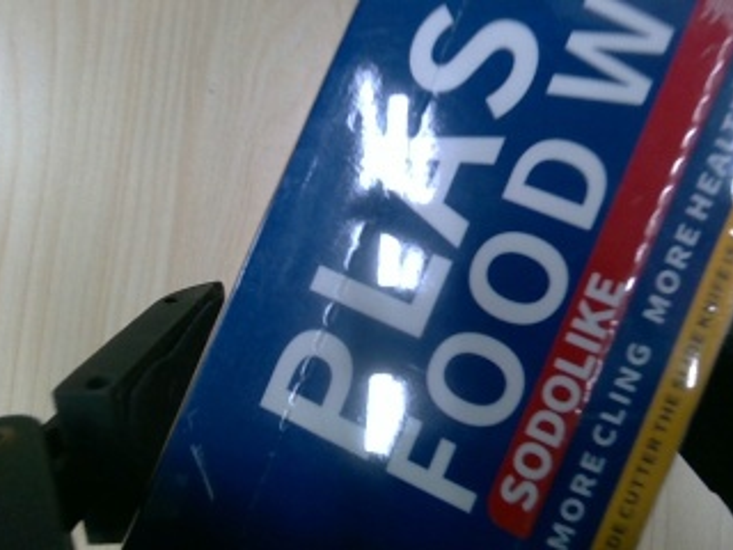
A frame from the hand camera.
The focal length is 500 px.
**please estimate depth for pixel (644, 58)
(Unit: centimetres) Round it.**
Pixel (644, 58) sits about 6 cm away.

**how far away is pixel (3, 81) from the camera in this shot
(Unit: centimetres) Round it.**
About 22 cm from the camera.

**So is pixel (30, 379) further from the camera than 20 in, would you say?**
no

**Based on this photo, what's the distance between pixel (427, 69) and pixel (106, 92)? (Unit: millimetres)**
Close to 202 mm.

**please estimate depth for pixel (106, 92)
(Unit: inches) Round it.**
Roughly 9 in from the viewpoint.

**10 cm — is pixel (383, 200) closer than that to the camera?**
yes

